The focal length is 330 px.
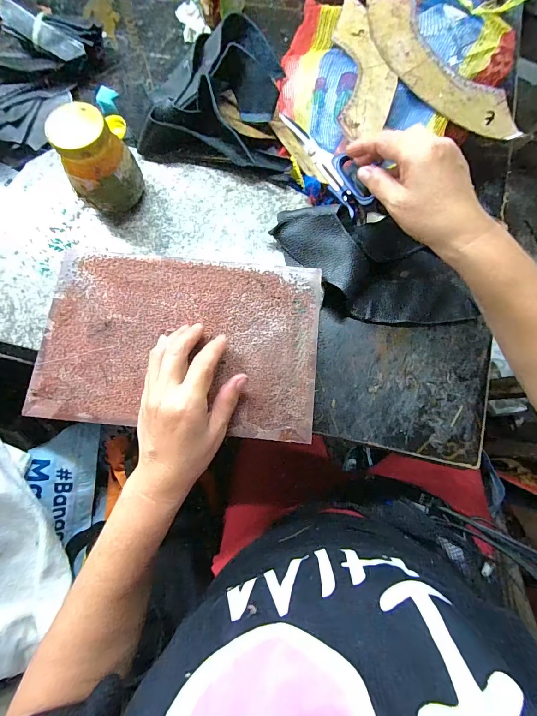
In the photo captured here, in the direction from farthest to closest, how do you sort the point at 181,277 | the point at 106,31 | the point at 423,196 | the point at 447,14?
the point at 106,31, the point at 447,14, the point at 181,277, the point at 423,196

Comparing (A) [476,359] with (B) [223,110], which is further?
(B) [223,110]

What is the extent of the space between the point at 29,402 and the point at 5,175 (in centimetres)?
32.2

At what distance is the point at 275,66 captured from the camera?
415mm

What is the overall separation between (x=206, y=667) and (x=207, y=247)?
1.224 ft

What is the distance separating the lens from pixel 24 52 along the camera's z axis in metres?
0.465

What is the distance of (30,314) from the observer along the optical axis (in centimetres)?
36.5

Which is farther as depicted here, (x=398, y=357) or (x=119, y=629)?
(x=398, y=357)

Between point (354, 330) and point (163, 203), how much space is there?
27.2 centimetres

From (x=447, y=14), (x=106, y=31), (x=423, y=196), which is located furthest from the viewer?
(x=106, y=31)

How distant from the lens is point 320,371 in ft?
1.197

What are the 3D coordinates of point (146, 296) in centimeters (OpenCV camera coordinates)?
(-12.8, -6.4, 34.5)

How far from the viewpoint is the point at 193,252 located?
1.245ft

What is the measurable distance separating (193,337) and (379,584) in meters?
0.248

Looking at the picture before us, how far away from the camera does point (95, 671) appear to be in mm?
258

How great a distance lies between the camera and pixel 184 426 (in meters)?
0.266

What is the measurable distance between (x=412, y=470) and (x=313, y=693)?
0.429 meters

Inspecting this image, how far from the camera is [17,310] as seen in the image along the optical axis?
367 mm

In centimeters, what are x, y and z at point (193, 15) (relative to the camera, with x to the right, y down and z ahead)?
(-10.3, -46.8, 44.8)

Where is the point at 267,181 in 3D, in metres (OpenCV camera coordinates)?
(-0.001, -0.215, 0.399)

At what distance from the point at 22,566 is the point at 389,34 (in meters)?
0.880

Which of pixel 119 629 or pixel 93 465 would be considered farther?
pixel 93 465

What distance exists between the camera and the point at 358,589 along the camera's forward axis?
244mm
